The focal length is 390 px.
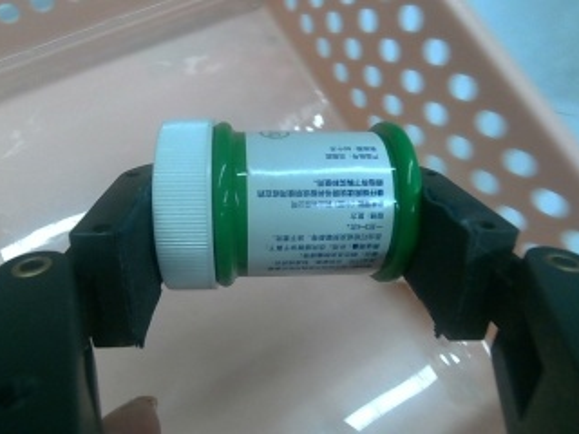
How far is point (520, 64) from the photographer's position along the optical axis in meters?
0.232

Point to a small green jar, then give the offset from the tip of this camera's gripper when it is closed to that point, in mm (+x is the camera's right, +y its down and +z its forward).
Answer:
[284,203], offset (3, 2, -28)

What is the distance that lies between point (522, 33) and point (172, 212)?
25.0 centimetres

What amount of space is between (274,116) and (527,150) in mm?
110

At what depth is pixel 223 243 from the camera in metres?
0.080

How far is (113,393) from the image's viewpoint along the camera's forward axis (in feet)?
0.487

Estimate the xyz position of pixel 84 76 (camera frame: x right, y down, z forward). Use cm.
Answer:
(-10.0, -6.8, 18.2)

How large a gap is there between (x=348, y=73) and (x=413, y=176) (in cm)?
10.9

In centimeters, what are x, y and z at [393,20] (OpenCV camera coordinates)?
(3.7, -7.1, 14.5)

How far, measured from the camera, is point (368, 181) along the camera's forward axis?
8.3 centimetres

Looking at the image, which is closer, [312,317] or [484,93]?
[484,93]

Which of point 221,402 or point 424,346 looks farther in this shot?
point 424,346

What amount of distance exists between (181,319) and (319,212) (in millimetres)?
105

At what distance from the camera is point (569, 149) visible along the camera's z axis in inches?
4.62

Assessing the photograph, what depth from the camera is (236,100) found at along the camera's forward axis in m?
0.194

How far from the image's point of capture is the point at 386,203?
83 millimetres

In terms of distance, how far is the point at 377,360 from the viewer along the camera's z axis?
17.2cm

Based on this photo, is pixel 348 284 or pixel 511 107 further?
pixel 348 284
